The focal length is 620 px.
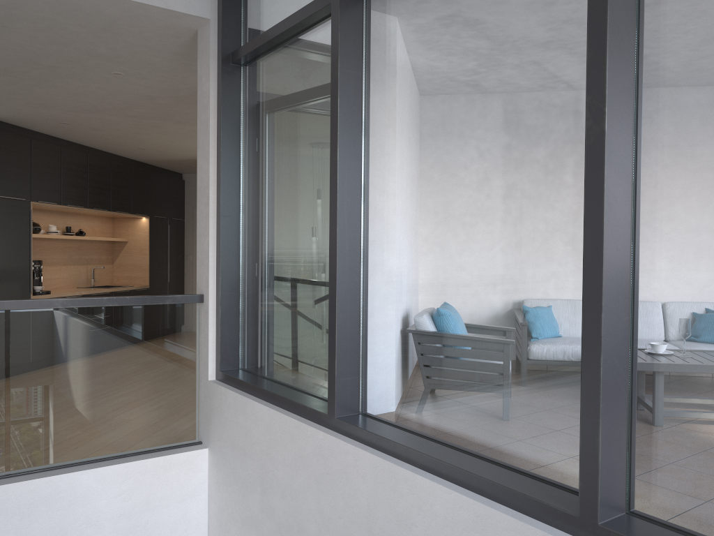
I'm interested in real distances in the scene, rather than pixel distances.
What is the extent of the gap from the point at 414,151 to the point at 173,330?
1.96 meters

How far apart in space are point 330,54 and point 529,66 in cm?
120

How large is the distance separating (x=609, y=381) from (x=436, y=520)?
2.57ft

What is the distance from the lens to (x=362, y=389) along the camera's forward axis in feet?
8.70

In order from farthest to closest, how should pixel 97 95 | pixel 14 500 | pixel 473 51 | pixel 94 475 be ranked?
pixel 97 95 → pixel 94 475 → pixel 14 500 → pixel 473 51

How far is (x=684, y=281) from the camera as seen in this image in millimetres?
1531

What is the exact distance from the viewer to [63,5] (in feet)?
11.2

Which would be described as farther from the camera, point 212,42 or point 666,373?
point 212,42

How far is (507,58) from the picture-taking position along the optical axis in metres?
1.99

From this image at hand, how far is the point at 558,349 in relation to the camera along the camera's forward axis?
72.2 inches

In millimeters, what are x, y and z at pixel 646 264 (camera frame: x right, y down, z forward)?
(754, -8, 1610)

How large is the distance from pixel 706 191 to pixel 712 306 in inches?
10.8

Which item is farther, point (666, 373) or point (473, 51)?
point (473, 51)

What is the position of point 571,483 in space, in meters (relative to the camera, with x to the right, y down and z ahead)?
(0.62, 0.63, 1.80)

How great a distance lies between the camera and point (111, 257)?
31.0ft

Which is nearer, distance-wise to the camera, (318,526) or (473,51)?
(473,51)

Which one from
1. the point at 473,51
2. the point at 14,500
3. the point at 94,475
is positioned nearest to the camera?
the point at 473,51

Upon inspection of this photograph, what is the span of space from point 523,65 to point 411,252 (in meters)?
0.79

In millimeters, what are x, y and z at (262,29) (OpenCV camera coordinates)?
(-521, -1313, 3410)

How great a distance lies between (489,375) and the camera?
2.06m

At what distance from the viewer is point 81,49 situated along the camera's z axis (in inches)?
163

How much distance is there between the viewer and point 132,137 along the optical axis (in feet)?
23.8

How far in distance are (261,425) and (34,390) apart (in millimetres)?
1209
